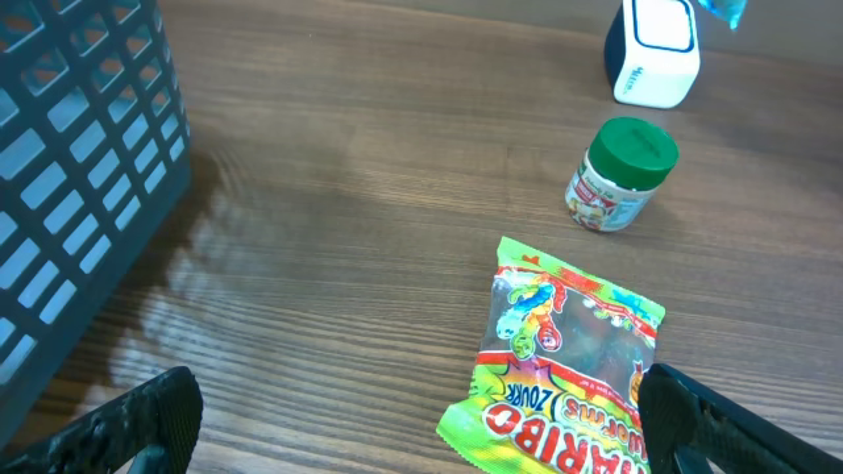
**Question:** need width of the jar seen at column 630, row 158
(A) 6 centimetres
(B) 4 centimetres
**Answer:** A

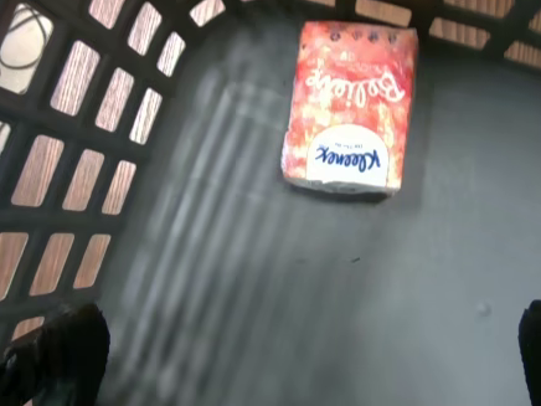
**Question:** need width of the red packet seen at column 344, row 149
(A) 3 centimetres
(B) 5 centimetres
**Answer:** B

